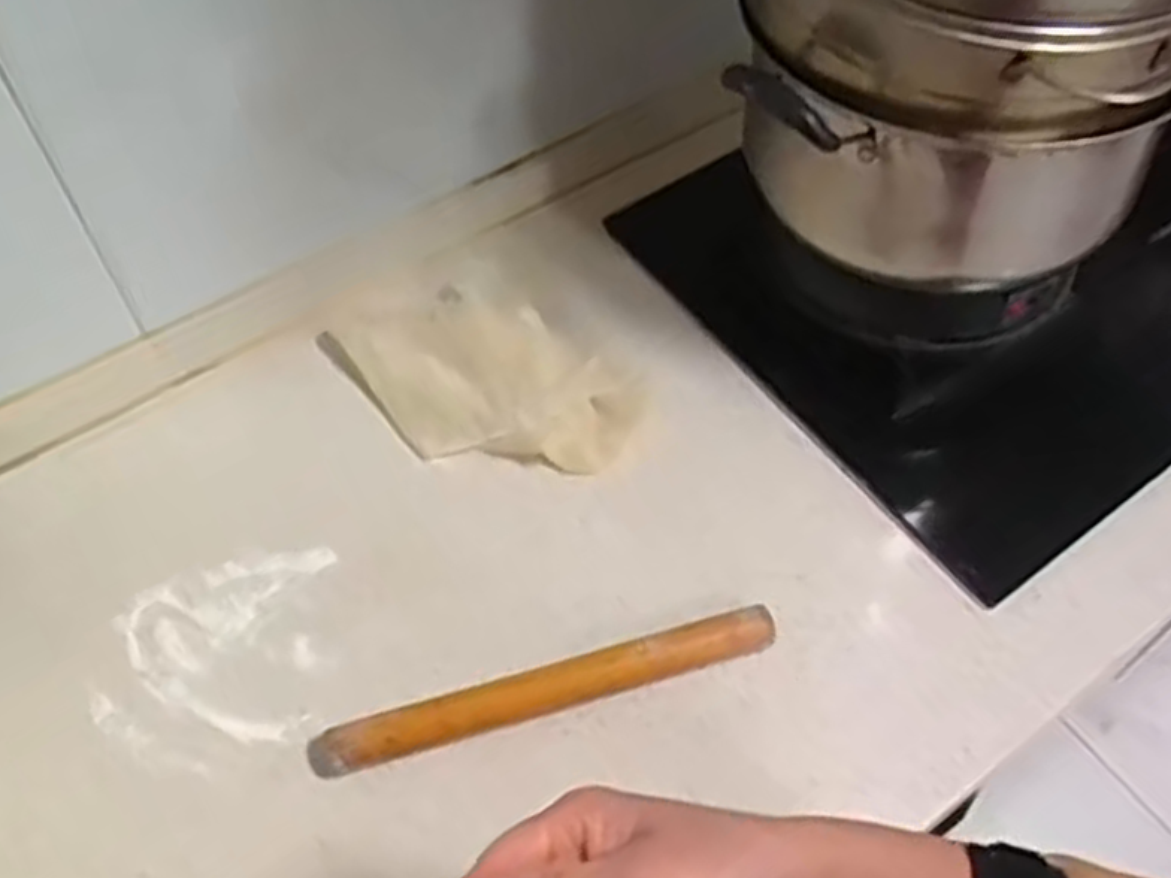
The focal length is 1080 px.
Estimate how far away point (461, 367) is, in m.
0.783
